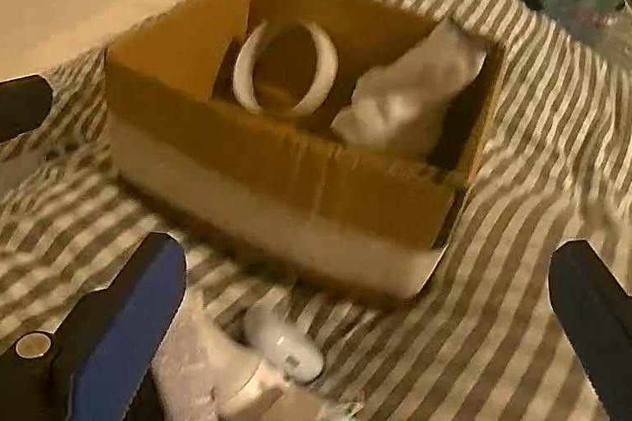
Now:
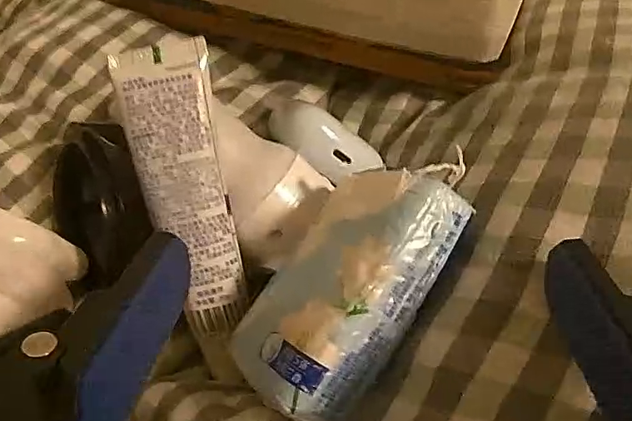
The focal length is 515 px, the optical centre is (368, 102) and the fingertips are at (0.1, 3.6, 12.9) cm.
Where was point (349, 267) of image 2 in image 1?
out of view
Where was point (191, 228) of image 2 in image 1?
[187, 410]
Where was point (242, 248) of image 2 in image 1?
[220, 420]
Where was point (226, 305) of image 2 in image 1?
out of view
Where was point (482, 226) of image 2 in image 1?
out of view
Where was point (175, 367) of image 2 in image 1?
out of view
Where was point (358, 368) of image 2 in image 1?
out of view
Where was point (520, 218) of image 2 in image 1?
out of view
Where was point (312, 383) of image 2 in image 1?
out of view
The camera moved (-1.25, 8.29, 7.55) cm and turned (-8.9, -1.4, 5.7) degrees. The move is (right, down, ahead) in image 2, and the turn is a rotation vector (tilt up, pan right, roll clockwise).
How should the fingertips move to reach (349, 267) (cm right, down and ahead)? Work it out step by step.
Match in image 1: out of view, so can't triangulate
Estimated depth ≈ 12.7 cm
Right of the camera = (x - centre x) · depth / focal length = (349 - 368) · 12.7 / 515 = -0.5 cm
Down from the camera = (y - centre y) · depth / focal length = (267 - 102) · 12.7 / 515 = 4.1 cm
Offset = (right, down, depth) - fingertips = (-0.5, 4.1, 12.7) - (0.1, 3.6, 12.9) = (-0.6, 0.5, -0.2) cm
Between the fingers? yes
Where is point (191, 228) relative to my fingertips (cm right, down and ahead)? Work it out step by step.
Match in image 1: (187, 410)
Lens distortion: too large to triangulate
Estimated depth ≈ 15.2 cm
Right of the camera ≈ -5.6 cm
Down from the camera ≈ 4.0 cm
Offset = (right, down, depth) - fingertips = (-5.6, 4.0, 15.2) - (0.1, 3.6, 12.9) = (-5.7, 0.4, 2.3) cm
Between the fingers? no
